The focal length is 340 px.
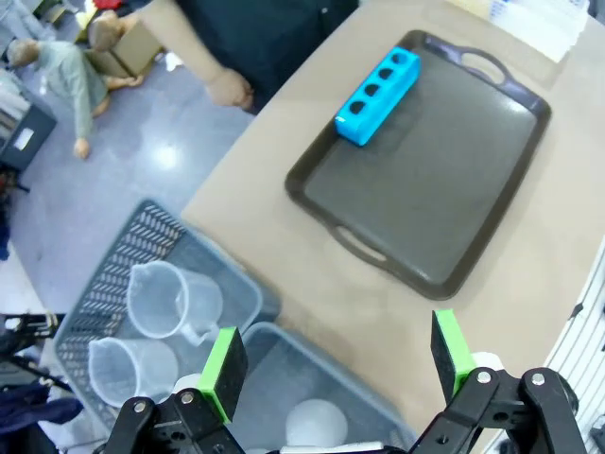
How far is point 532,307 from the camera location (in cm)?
40.9

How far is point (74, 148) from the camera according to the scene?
191.2cm

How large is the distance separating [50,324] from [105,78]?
1701mm

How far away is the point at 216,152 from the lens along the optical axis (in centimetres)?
164.4

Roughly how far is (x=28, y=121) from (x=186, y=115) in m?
1.314

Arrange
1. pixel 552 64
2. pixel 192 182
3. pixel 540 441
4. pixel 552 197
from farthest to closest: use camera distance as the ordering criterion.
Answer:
1. pixel 192 182
2. pixel 552 64
3. pixel 552 197
4. pixel 540 441

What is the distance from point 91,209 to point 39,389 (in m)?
1.066

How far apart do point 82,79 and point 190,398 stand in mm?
2147

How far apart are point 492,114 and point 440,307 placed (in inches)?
12.63

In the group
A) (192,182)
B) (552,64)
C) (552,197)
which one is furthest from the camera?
(192,182)

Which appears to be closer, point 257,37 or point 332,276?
point 332,276

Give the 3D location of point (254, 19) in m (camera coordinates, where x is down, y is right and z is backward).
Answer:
(-0.409, -0.095, -0.567)

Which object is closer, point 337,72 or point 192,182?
point 337,72

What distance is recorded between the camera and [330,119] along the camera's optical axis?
1.756ft

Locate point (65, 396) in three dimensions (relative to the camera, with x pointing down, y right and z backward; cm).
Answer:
(89.8, -130.6, -139.9)

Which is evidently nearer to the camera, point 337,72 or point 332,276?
point 332,276

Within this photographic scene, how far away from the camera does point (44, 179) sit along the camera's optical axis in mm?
1933

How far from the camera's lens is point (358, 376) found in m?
0.439

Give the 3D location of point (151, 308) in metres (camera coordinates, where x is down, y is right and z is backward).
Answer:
(0.106, -0.213, -0.439)

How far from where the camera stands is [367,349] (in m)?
0.445

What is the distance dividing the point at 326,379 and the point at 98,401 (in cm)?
33.6

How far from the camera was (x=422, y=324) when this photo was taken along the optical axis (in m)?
0.439

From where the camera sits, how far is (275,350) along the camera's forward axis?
1.519 ft
